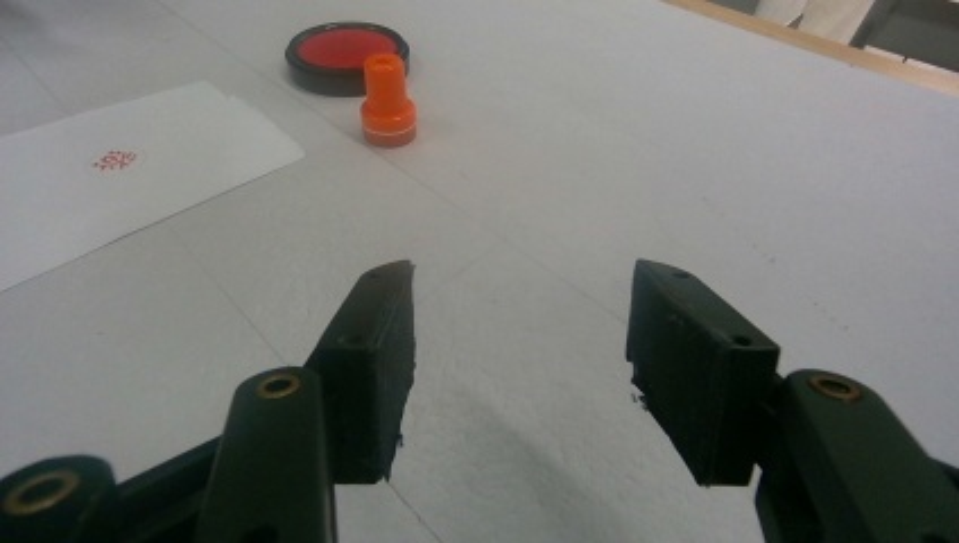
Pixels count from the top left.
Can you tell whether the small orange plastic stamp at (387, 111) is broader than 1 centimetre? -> Yes
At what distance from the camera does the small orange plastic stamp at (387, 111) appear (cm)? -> 22.4 centimetres, roughly.
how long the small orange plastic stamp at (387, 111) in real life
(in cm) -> Around 4.0 centimetres, longest side.
